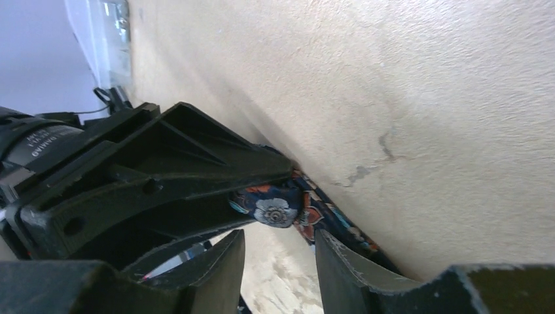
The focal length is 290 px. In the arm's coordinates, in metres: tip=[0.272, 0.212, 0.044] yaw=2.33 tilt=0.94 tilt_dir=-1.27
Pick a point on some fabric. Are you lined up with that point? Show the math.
Fabric: at (290, 204)
Going straight down, the gripper lands at: (321, 209)
Offset right in the picture ~ -0.016 m
Offset up in the picture ~ 0.000 m
Picture right, in the arm's axes = (cos(yaw), sin(yaw)) = (cos(2.33), sin(2.33)) = (-0.688, 0.725)
Picture up, in the arm's axes = (-sin(yaw), cos(yaw)) = (-0.725, -0.688)
Move = offset right * picture right + offset up * picture up = -0.016 * (-0.688, 0.725) + 0.000 * (-0.725, -0.688) = (0.011, -0.012) m
New position = tip + move = (0.272, 0.212) + (0.011, -0.012) = (0.283, 0.200) m
Length of the move = sqrt(0.011**2 + (-0.012)**2) = 0.016 m
Lined up (within 0.02 m)? 0.016 < 0.02, so yes
